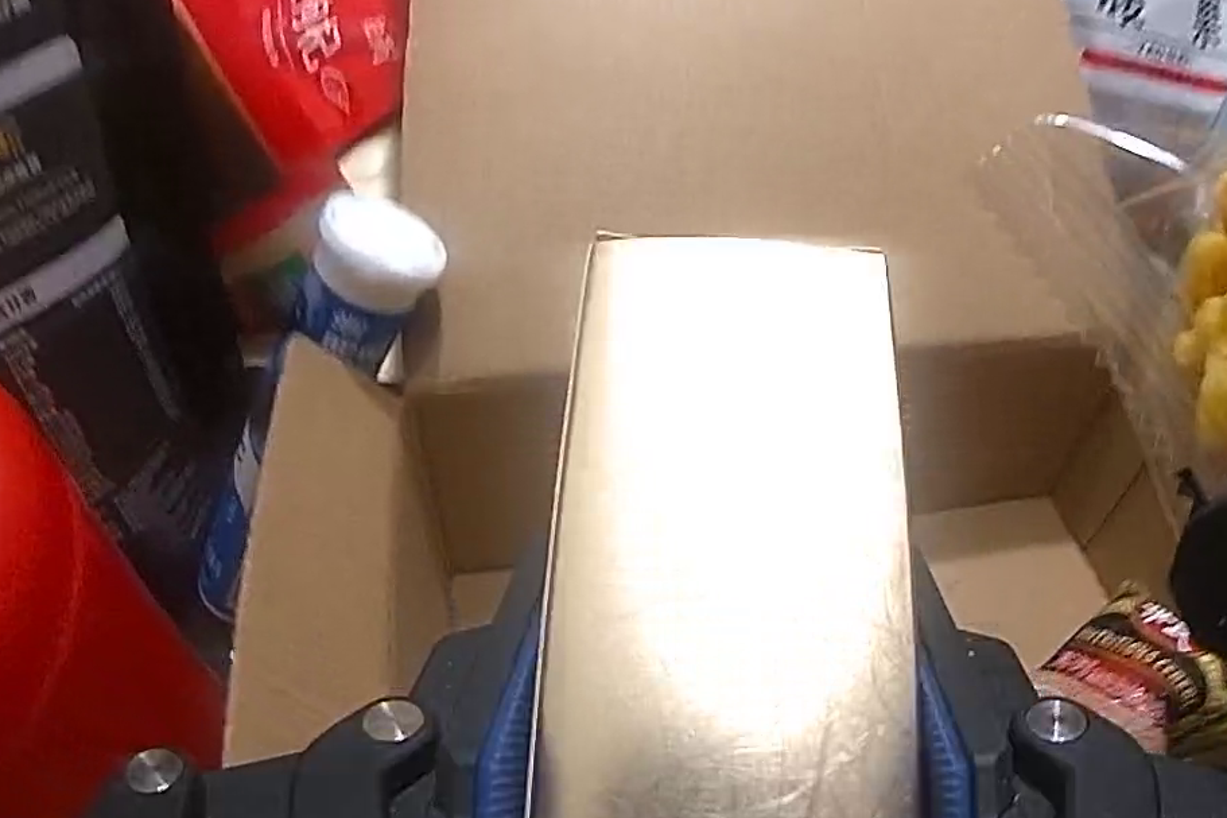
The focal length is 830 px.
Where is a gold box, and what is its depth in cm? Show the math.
Position in the image: (729, 593)
Opposite edges: (544, 609), (913, 619)
Size in the image = √((913 - 544)² + (619 - 609)²) = 369 px
Actual size ≈ 4.3 cm
Depth = focal length · actual size / size in the image = 830 · 4.3 / 369 = 9.7 cm
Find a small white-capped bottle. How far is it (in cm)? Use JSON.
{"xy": [368, 283], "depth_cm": 17.9}
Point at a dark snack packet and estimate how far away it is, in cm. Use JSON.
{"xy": [1148, 655], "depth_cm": 19.7}
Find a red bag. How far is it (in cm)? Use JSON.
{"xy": [313, 28], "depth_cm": 28.8}
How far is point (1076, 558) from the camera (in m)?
0.287
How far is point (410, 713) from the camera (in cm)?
7.7
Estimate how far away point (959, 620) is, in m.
0.263
